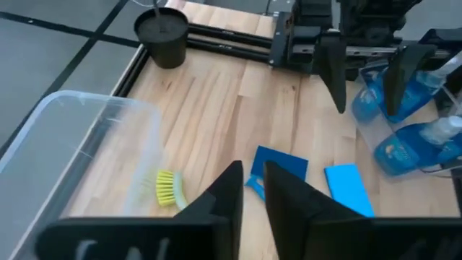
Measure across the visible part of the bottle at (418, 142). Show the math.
Actual span ≈ 7.5 cm
Endpoints: (413, 124), (426, 166)
Apparent span = √((426 - 413)² + (166 - 124)²) = 44 px
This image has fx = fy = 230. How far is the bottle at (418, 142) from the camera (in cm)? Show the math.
Depth = focal length × actual span / apparent span = 230 × 7.5 / 44 = 39.2 cm
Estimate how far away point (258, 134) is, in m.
0.505
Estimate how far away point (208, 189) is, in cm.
7.5
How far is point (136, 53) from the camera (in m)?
0.581
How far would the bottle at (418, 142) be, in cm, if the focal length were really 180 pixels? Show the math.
Depth = focal length × actual span / apparent span = 180 × 7.5 / 44 = 30.7 cm
